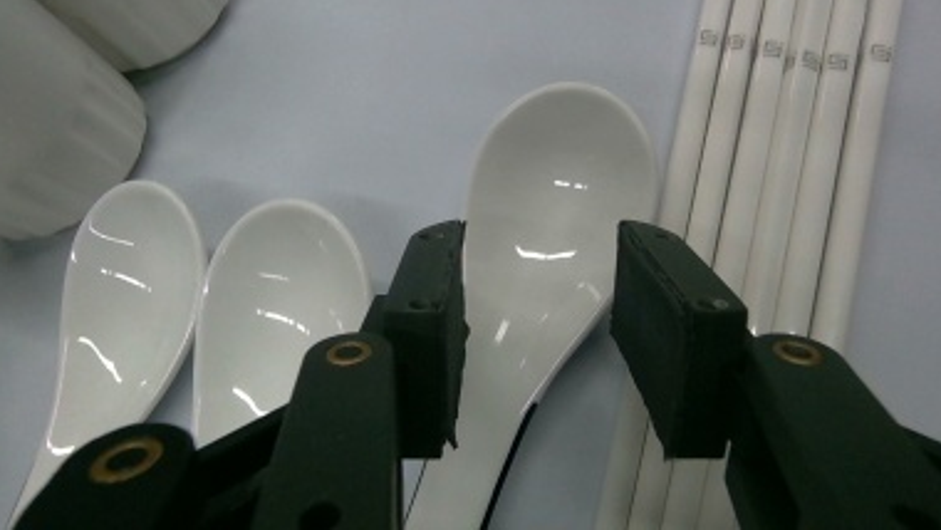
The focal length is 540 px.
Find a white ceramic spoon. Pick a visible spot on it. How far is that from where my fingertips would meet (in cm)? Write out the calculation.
Where the fingertips would meet: pixel (538, 263), depth ≈ 11.2 cm
White ceramic spoon: pixel (288, 283), depth ≈ 12.5 cm
Ahead = object depth − fingertip depth = 12.5 − 11.2 = 1.3 cm
Right of the fingertips ≈ -5.7 cm
Down from the fingertips ≈ 0.5 cm
Total distance = √(ahead² + right² + down²) = √(1.3² + (-5.7)² + 0.5²) = 5.9 cm
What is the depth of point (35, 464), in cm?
12.4
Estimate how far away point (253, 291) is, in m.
0.125
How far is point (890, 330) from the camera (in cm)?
11.2
